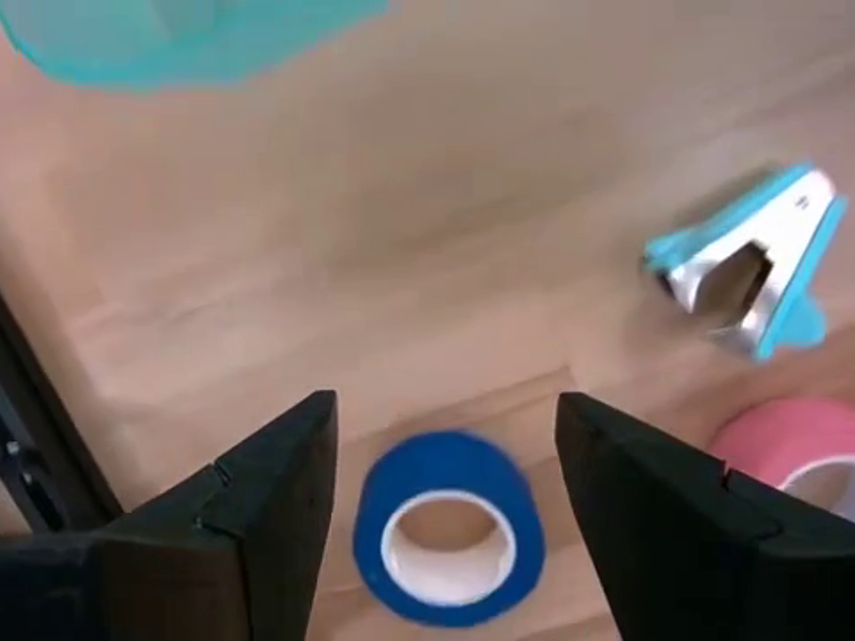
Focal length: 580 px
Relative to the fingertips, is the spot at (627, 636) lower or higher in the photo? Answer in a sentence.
In the photo, the spot at (627, 636) appears lower than the fingertips.
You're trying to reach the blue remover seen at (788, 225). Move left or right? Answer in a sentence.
Relative to the gripper, the blue remover seen at (788, 225) is on the right.
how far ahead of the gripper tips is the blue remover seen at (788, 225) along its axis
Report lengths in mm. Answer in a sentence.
The forward distance from the fingertips along the tool axis to the blue remover seen at (788, 225) is 68 mm.
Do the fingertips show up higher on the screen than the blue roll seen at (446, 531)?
Yes.
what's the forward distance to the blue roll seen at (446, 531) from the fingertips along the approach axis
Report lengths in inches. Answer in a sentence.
Along where the gripper points, the separation between its tips and the blue roll seen at (446, 531) is 3.1 in.
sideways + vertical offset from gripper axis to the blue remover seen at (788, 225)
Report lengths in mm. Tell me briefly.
Go 103 mm to the right and 26 mm up.
